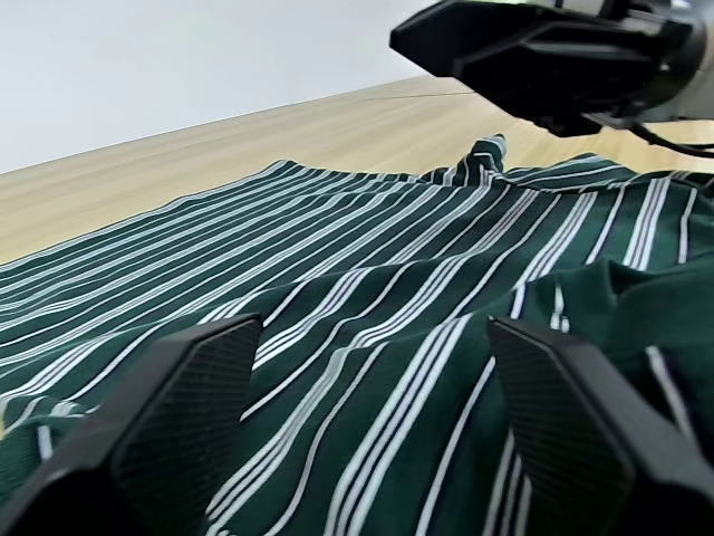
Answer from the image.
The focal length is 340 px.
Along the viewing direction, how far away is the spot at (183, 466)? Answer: 6.4 centimetres
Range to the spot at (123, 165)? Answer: 49.9 centimetres
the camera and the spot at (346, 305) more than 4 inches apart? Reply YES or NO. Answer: YES
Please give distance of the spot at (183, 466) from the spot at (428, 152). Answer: 45.6 centimetres
